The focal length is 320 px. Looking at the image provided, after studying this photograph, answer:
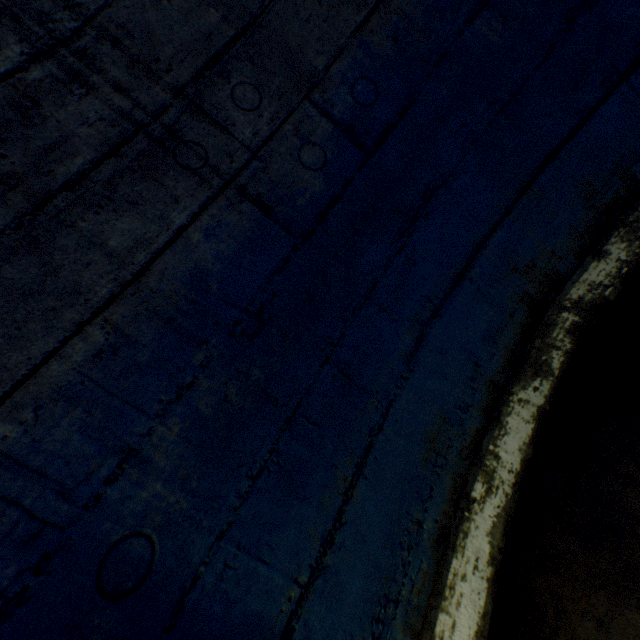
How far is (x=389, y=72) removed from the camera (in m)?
1.32

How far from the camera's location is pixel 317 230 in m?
1.27

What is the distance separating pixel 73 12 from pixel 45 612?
173 centimetres

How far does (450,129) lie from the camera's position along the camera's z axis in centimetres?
138

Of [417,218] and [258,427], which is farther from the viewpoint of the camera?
[417,218]

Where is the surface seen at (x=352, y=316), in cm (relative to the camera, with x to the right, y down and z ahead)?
(13, -1, 125)

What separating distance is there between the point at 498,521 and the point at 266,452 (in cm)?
92

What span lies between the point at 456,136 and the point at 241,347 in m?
1.27

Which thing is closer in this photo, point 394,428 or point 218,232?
point 218,232

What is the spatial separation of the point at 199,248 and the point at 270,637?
3.87ft

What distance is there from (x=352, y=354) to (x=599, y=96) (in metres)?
1.55

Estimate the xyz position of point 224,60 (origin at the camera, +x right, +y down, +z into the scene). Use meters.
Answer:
(-0.36, -0.98, 1.21)

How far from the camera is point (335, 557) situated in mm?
1018

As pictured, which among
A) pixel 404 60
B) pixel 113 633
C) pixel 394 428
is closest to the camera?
pixel 113 633

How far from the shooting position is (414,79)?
1.34 m

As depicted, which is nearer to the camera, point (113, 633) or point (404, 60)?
point (113, 633)

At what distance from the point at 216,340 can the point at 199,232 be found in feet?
1.26

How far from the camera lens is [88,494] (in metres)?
0.82

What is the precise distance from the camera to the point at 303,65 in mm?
1277

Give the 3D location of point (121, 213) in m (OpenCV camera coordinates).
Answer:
(-0.65, -0.35, 1.04)

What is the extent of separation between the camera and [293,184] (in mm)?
1252

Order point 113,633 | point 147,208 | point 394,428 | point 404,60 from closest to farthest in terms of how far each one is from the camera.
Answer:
point 113,633 < point 147,208 < point 394,428 < point 404,60

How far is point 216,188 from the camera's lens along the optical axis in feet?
3.82
